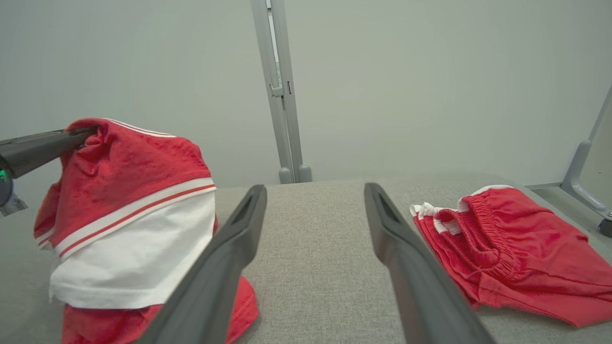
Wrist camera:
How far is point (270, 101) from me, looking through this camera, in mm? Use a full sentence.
The distance between the lens and point (270, 101) is 669 mm.
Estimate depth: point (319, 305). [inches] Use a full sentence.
The range from the camera to point (319, 305) is 9.2 in.
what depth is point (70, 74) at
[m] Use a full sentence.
The range from the camera to point (70, 74) is 0.620 m.
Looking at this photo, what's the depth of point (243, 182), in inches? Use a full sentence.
Along the camera's viewing axis, point (243, 182) is 30.9 in out.
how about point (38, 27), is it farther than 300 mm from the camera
Yep.
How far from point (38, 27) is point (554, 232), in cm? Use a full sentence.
Point (554, 232) and point (38, 27) sit about 106.1 cm from each other.
